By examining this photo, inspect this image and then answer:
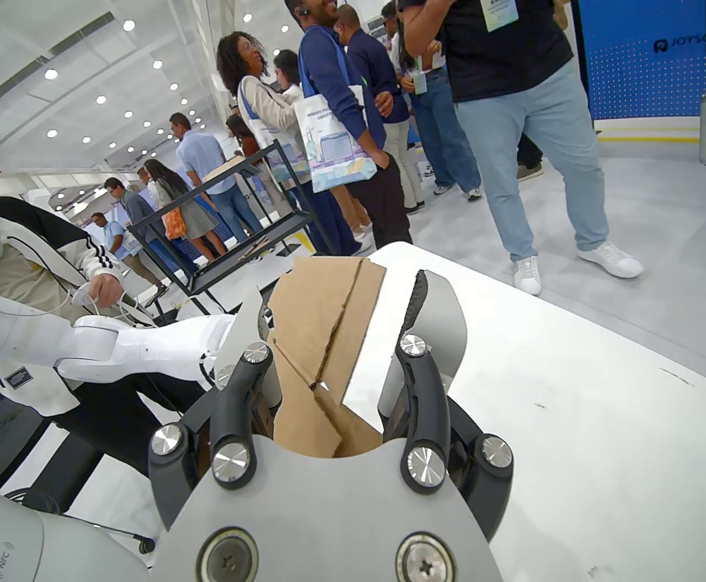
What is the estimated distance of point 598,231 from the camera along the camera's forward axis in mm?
1160

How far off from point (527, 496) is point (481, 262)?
5.261 ft

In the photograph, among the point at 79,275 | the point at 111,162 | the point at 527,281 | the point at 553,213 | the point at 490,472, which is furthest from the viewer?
the point at 111,162

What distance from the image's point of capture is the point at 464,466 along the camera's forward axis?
2.65 inches

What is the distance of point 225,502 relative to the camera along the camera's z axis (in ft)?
0.167

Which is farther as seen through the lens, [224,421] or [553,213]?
[553,213]

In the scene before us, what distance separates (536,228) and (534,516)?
1.909 m

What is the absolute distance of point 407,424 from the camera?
7.2cm

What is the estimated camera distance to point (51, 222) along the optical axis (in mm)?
699

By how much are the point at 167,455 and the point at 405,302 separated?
53.1cm

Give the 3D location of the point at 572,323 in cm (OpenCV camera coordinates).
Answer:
(33.2, 6.1, 35.9)

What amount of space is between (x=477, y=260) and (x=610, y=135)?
6.221ft

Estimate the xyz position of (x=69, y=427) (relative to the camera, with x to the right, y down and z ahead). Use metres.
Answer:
(-0.663, 0.357, 0.600)

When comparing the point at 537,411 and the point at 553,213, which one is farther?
the point at 553,213

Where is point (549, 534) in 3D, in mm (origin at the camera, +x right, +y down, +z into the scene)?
(192, 233, 214)

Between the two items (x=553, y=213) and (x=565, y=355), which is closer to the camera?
(x=565, y=355)

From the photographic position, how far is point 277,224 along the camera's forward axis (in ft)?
4.918

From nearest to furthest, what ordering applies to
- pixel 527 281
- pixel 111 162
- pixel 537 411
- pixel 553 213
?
pixel 537 411, pixel 527 281, pixel 553 213, pixel 111 162

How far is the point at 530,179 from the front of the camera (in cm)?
217.2

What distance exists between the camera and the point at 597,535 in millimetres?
195

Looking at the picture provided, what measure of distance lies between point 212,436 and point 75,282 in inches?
35.28

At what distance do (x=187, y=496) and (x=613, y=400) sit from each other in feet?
1.335

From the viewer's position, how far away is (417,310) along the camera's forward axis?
9.8 centimetres
